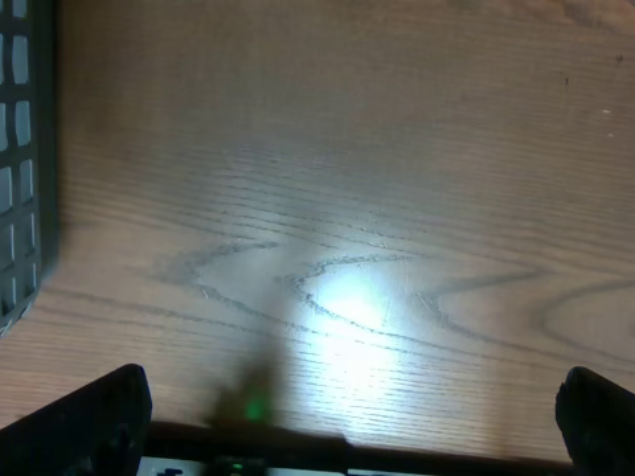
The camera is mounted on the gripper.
| distance camera to the surface at column 335, row 198 (centimetres) | 33 |
| the surface at column 296, row 216 distance from lens (centimetres) | 34 |
| the surface at column 327, row 455 depth (centimetres) | 41 |
| depth of the surface at column 152, row 269 (centimetres) | 36 |
| true distance the surface at column 296, row 216 to the surface at column 523, row 270 (centimetres) | 19 |
| the surface at column 76, row 76 depth (from camera) (centimetres) | 31 |
| viewer distance to the surface at column 523, row 270 (centimetres) | 34 |
| 3D dist the surface at column 152, row 269 to the surface at column 327, row 455 (centimetres) | 24 |
